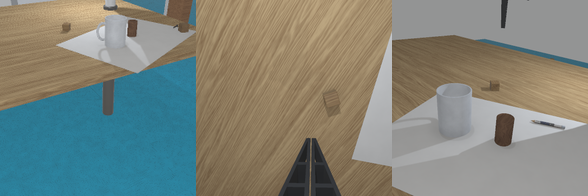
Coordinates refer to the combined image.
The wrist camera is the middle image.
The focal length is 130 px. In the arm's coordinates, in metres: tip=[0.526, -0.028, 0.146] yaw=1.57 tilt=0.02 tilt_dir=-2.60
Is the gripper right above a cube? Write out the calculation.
Cube: pixel (331, 98)
Spot straight below the gripper: (313, 93)
Offset right in the image ≈ 0.044 m
Offset up in the image ≈ -0.005 m
Image right, in the arm's axes = (cos(yaw), sin(yaw)) = (cos(1.57), sin(1.57)) = (0.001, 1.000)
Image up, in the arm's axes = (-sin(yaw), cos(yaw)) = (-1.000, 0.001)
Move = offset right · image right + offset up · image up = 0.044 · (0.001, 1.000) + (-0.005) · (-1.000, 0.001) = (0.005, 0.044) m
Goal = tip + move = (0.526, -0.028) + (0.005, 0.044) = (0.531, 0.016) m
Length of the move = √(0.005² + 0.044²) = 0.044 m
Lined up (within 0.02 m)? 0.044 ≥ 0.02, so no
